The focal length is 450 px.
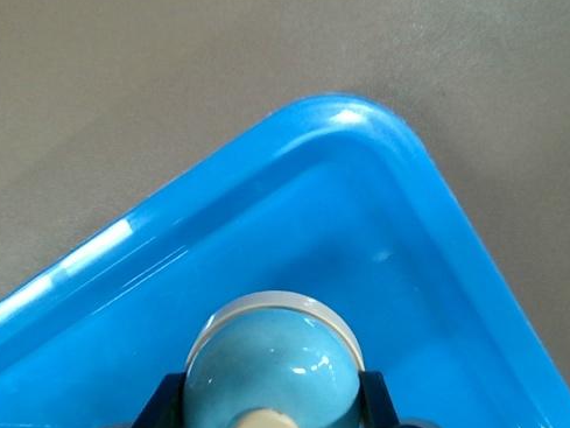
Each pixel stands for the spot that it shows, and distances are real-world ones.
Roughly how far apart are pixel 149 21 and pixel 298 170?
8.6cm

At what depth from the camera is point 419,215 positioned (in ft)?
0.52

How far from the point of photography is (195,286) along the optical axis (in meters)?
0.20

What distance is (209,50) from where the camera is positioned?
186 millimetres

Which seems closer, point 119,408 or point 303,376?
point 303,376

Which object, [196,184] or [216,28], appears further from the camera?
[216,28]

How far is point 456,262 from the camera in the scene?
160mm

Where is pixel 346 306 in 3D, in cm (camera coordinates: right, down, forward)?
(2.7, 4.0, 19.4)

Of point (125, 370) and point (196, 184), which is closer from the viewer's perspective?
point (196, 184)

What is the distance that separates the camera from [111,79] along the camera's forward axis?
18.9cm

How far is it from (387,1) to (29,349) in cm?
20.9

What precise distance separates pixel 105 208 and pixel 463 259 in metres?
0.15

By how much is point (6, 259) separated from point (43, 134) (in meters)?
0.06

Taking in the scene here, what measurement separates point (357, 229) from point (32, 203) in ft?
0.46

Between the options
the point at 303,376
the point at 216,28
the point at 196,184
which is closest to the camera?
the point at 303,376

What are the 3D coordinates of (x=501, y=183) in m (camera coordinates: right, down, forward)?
(0.092, -0.013, 0.187)

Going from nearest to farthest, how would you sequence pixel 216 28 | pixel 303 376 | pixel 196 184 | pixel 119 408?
pixel 303 376 < pixel 196 184 < pixel 216 28 < pixel 119 408

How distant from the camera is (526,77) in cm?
18.1

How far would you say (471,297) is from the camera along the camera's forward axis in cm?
16.2

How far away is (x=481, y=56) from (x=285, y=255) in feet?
0.38

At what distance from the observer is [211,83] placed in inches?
7.37

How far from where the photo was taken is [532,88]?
0.595 feet

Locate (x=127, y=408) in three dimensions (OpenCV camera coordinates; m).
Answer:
(-0.072, 0.090, 0.206)
